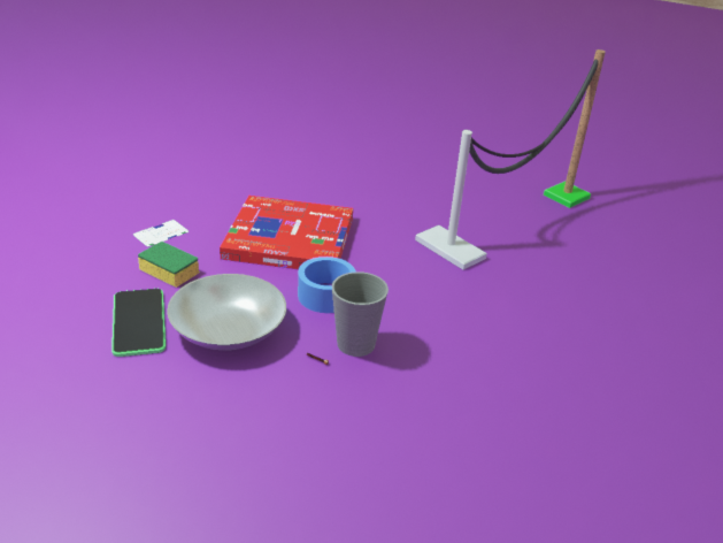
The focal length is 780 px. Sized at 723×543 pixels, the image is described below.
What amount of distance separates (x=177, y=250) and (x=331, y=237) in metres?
0.275

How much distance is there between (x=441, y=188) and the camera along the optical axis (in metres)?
1.661

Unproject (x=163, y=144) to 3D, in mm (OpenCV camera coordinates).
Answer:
(-448, -288, 1757)

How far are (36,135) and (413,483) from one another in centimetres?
125.4

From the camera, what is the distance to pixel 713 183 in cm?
175.8

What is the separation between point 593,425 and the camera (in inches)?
43.06

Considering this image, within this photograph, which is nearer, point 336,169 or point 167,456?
point 167,456

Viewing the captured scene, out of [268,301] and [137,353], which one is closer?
[137,353]

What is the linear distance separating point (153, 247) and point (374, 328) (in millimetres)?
439

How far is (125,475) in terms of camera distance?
0.970 metres

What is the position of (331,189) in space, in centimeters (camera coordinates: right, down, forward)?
(-6.3, -17.2, 162.7)

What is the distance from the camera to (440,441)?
1051 mm

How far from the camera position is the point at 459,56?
7.829 feet

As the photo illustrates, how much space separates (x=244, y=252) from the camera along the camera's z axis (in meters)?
1.367

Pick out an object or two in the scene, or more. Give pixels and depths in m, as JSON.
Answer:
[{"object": "sponge", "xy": [168, 264], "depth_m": 1.305}, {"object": "phone", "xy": [138, 322], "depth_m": 1.209}, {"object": "card", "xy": [160, 232], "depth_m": 1.444}]

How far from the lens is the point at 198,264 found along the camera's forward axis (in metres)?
1.331

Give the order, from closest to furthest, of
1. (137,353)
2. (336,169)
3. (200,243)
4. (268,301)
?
(137,353) < (268,301) < (200,243) < (336,169)

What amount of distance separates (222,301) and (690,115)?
1.467 metres
